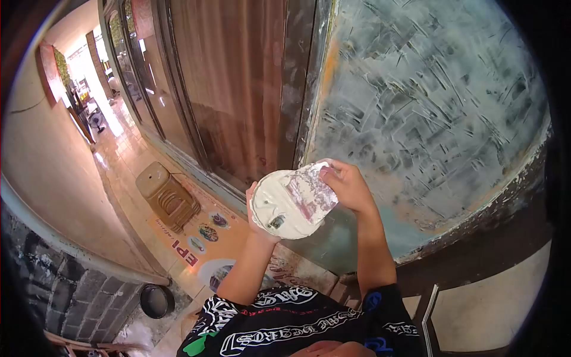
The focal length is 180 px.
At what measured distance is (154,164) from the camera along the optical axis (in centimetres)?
122.6

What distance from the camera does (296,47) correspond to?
348 mm

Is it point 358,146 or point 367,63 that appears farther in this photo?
point 358,146

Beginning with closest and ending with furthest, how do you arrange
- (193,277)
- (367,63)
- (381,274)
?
(367,63), (381,274), (193,277)

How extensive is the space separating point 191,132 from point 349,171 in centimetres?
100.0

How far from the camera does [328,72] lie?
35.1cm

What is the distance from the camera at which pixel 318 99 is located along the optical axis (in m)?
0.421

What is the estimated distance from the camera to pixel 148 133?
178.4 centimetres

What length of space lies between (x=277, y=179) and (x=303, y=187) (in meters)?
0.061

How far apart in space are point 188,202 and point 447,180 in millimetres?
1702

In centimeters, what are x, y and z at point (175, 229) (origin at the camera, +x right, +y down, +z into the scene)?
(-94.5, 43.4, 144.2)

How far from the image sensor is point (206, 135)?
125.5cm

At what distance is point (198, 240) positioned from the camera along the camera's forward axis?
149.2 centimetres

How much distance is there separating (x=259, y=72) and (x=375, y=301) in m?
0.935

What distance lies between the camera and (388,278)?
0.319 m

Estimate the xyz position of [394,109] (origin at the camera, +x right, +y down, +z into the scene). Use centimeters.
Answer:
(25.3, -15.8, 31.7)

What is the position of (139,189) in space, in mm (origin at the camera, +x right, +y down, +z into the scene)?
(-1066, 64, 1110)

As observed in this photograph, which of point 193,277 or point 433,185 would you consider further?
point 193,277

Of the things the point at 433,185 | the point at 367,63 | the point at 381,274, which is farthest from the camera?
the point at 433,185

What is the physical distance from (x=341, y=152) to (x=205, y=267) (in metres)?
1.441

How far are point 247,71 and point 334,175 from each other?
2.167 feet

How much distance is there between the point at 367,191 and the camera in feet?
1.081
